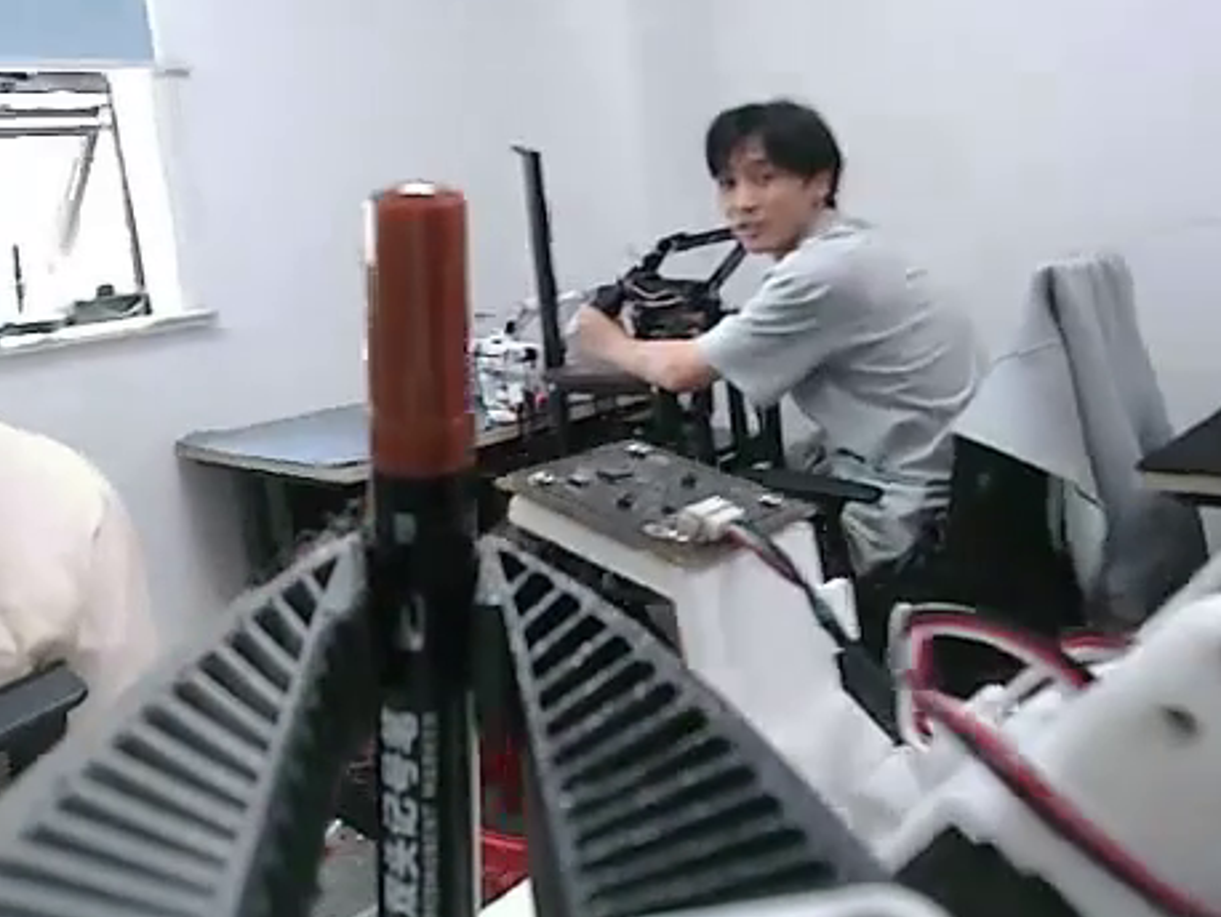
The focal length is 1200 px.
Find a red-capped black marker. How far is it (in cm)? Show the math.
Location: (419, 315)
Edge pixels: (372, 576), (475, 575)
Span in the image = √((475 - 372)² + (576 - 575)²) = 103 px
Physical span ≈ 1.1 cm
Depth = focal length × physical span / span in the image = 1200 × 1.1 / 103 = 12.8 cm
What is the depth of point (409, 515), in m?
0.121
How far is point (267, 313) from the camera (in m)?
2.581
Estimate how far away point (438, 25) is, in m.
2.809
